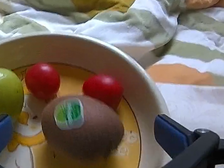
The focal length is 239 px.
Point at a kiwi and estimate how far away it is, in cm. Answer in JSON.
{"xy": [83, 131], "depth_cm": 14.6}
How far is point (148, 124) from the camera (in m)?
0.177
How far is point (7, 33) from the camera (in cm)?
55.0
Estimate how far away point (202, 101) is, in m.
0.222
